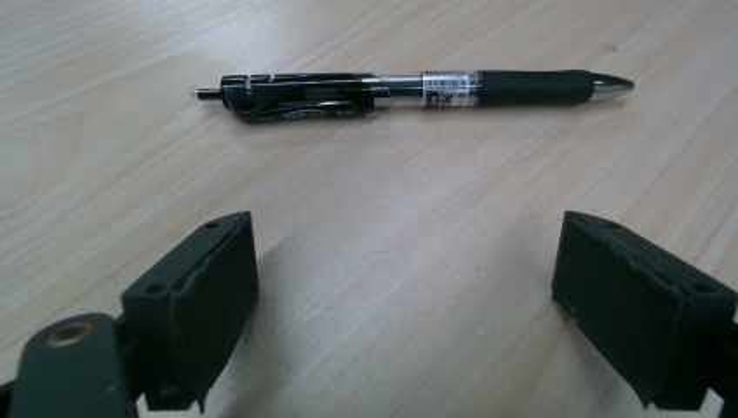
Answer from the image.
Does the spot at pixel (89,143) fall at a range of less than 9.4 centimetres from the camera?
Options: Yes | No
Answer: No
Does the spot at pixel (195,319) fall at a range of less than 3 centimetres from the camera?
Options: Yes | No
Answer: No
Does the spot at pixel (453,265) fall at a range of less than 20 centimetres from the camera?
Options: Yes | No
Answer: Yes
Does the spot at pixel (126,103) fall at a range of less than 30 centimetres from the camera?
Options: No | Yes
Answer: Yes
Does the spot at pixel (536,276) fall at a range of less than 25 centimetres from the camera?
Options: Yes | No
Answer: Yes
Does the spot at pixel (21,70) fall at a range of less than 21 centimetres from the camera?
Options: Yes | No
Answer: Yes
